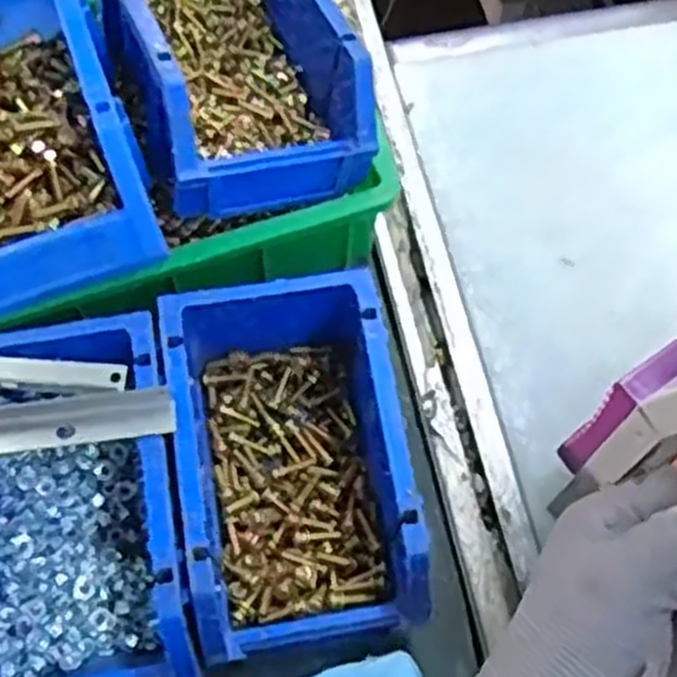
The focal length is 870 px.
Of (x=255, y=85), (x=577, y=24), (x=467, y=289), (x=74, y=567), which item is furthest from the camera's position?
(x=577, y=24)

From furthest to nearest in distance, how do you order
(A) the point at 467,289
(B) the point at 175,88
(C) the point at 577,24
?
1. (C) the point at 577,24
2. (A) the point at 467,289
3. (B) the point at 175,88

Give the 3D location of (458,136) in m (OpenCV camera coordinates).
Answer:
(0.077, -0.129, 0.563)

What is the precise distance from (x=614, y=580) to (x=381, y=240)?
0.295 m

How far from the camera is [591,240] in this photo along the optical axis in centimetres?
53.9

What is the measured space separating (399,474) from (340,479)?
6.2 cm

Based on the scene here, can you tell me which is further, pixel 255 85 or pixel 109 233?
pixel 255 85

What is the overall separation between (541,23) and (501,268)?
0.698 ft

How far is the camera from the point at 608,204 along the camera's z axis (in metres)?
0.549

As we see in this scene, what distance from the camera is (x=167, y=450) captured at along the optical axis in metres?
0.367

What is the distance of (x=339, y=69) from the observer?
0.428m

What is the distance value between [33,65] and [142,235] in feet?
0.392

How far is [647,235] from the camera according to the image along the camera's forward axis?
544mm

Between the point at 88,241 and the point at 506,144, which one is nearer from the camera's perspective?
the point at 88,241

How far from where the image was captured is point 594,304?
20.72 inches

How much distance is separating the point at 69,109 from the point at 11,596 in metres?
0.221

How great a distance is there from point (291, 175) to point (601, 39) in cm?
30.9

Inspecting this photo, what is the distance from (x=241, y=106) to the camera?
1.428ft

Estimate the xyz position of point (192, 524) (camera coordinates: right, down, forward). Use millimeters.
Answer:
(-60, 76, 357)

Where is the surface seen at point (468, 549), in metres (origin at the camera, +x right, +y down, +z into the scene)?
(0.067, 0.108, 0.446)

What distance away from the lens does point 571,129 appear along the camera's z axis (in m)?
0.568

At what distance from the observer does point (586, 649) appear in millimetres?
257

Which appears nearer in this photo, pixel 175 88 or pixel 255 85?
pixel 175 88
